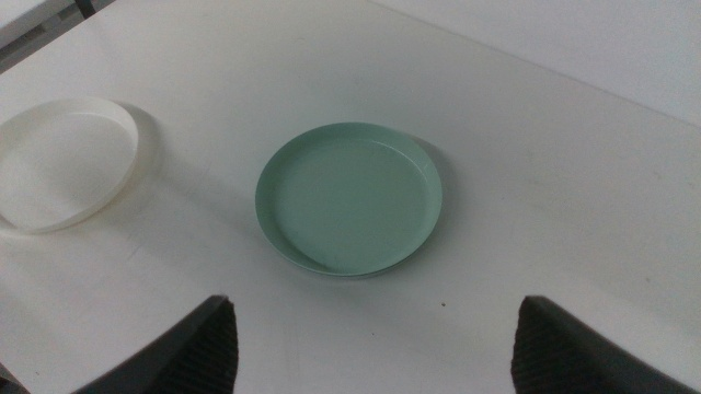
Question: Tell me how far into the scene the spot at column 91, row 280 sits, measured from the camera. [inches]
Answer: 18.6 inches

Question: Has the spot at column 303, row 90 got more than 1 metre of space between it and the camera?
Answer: No

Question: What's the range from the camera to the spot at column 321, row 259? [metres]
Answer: 0.466 metres

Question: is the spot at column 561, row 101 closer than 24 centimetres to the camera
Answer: No

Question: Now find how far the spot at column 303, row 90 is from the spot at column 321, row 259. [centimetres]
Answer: 24.5 centimetres

